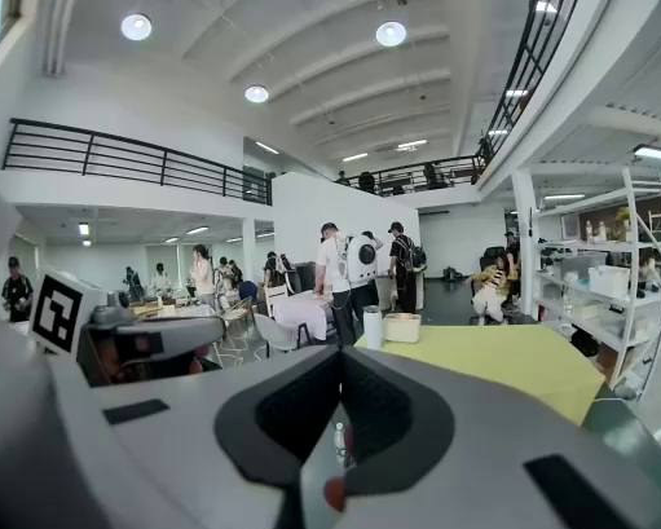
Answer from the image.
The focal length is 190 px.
Is the camera closer to the spot at pixel (461, 248) than to the spot at pixel (298, 158)? Return a boolean.
=> True
Which of the spot at pixel (356, 87) and the spot at pixel (216, 248) is at the greater distance from the camera?
=> The spot at pixel (216, 248)
The spot at pixel (440, 80) or the spot at pixel (320, 336), farther from camera?
=> The spot at pixel (440, 80)
Based on this photo, what's the distance between the spot at pixel (356, 87) and the spot at pixel (298, 158)?
=> ~3.31 m
